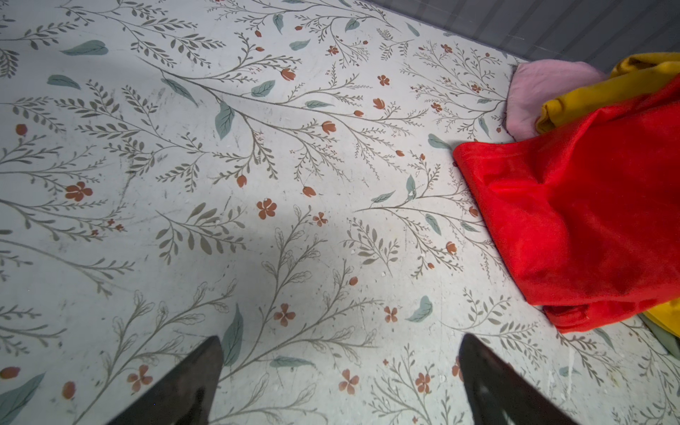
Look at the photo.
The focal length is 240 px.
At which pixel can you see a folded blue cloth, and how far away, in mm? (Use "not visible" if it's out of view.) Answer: not visible
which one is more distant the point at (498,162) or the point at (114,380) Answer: The point at (498,162).
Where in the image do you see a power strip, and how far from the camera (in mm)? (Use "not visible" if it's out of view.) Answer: not visible
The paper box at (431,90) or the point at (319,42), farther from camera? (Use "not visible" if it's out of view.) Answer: not visible
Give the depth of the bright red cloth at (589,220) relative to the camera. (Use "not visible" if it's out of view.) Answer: 219 mm.
